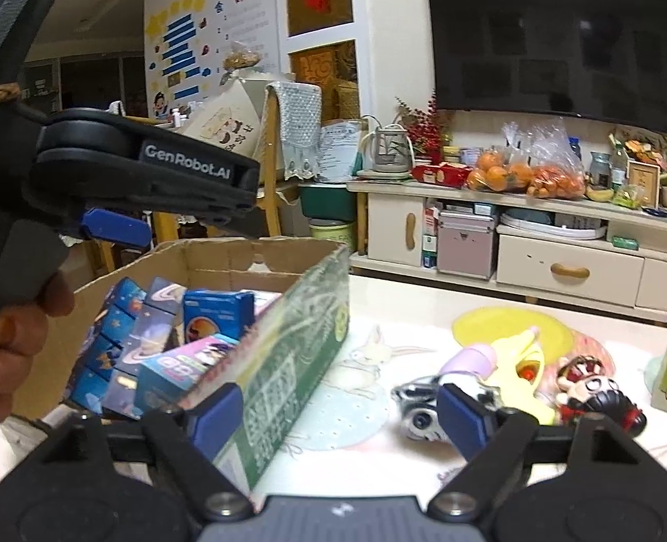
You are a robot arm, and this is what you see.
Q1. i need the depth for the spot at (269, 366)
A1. Close to 22.6 cm.

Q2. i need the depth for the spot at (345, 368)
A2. Close to 34.0 cm.

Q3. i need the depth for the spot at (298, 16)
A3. Close to 163.5 cm.

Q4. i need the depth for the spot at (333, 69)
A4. Close to 165.4 cm.

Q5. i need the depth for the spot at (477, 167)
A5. Close to 119.9 cm.

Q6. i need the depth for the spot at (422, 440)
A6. Close to 24.8 cm.

